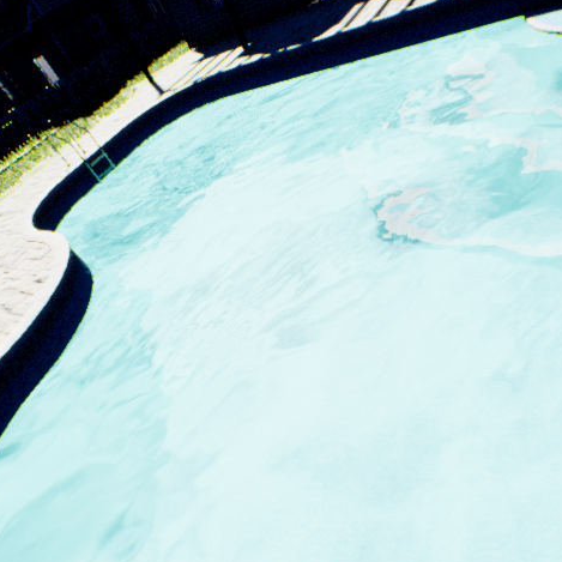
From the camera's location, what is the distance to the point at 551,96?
6956 mm

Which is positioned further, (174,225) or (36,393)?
(174,225)

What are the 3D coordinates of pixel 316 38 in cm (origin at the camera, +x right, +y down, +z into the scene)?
(93, -620, 1044)

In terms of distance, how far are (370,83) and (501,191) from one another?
523 centimetres

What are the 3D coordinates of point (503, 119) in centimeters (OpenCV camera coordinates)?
(401, -287, 714)

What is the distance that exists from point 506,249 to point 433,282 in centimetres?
119

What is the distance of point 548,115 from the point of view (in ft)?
21.7

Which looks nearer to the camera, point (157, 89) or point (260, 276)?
point (260, 276)

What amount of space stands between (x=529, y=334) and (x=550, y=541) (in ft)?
8.42

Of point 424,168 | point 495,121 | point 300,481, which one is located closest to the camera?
point 300,481

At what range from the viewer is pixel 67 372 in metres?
6.01

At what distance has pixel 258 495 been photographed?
5.06 metres

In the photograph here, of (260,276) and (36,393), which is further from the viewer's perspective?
(260,276)

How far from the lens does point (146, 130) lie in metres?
12.8

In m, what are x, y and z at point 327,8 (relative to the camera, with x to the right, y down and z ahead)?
(1.46, -8.40, 12.66)

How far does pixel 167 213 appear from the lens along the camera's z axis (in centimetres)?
1285

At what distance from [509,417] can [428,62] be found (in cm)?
844

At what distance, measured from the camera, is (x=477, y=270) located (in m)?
6.39

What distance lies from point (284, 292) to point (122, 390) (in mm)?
3575

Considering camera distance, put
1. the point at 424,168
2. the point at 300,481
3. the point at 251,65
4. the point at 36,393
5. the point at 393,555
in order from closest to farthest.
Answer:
the point at 393,555 → the point at 300,481 → the point at 36,393 → the point at 424,168 → the point at 251,65

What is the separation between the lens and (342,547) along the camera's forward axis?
4254 millimetres

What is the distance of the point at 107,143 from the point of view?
1171 cm

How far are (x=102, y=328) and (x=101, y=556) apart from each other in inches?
139
